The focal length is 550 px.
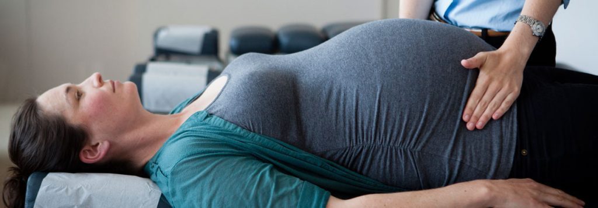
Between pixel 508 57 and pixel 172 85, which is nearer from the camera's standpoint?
pixel 508 57

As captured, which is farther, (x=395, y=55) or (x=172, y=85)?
(x=172, y=85)

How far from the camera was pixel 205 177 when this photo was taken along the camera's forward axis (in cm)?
102

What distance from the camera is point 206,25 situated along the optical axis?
382cm

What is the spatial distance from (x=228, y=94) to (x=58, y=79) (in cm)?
306

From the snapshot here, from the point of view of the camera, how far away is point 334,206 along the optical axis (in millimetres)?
998

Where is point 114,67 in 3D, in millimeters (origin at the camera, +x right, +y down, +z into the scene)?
(-1306, -261, 3916)

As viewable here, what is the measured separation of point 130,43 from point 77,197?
2.86 metres

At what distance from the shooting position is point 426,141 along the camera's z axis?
3.63 ft

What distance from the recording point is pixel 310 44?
284 centimetres

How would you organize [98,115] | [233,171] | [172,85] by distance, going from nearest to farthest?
[233,171]
[98,115]
[172,85]

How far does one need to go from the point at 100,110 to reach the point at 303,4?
2762 millimetres

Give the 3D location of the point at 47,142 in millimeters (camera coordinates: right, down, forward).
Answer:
(-544, 83, 1195)

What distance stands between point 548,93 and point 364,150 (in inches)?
15.4

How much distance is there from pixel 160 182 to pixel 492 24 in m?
0.85

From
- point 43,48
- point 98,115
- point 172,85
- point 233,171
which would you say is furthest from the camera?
point 43,48

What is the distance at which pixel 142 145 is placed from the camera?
4.19ft

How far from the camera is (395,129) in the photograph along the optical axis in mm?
1111

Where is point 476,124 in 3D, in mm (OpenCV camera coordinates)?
(350, 40, 1090)

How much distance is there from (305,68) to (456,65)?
0.32 meters

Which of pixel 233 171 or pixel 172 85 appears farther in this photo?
pixel 172 85

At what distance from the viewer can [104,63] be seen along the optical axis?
3895 mm

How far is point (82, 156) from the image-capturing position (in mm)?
1245
